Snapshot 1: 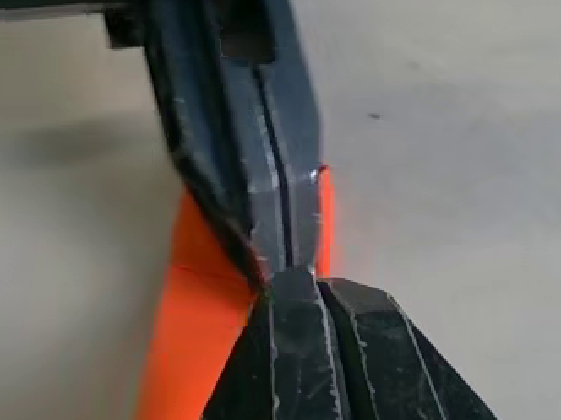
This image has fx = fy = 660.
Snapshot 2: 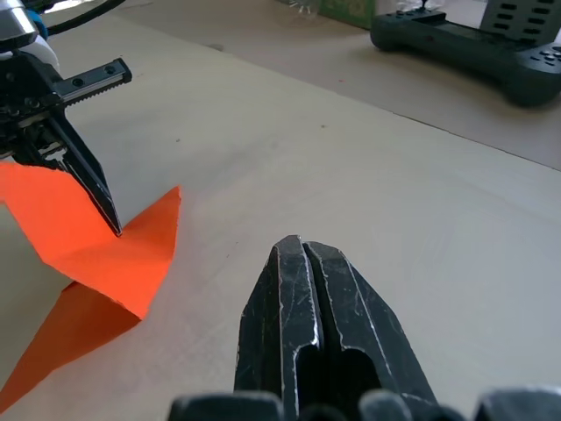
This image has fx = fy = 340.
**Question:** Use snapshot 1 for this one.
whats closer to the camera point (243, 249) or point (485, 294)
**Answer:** point (243, 249)

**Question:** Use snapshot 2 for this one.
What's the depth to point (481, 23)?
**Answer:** ~12.5 inches

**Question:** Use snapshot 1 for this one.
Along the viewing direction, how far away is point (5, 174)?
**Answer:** ~6.1 inches

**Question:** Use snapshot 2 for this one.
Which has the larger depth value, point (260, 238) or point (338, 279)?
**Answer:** point (260, 238)

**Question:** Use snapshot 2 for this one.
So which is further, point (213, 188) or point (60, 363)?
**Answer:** point (213, 188)

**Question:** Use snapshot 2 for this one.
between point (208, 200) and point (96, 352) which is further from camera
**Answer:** point (208, 200)

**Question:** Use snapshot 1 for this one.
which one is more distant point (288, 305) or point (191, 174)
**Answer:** point (191, 174)

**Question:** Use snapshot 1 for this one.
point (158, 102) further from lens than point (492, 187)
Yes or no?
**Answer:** no

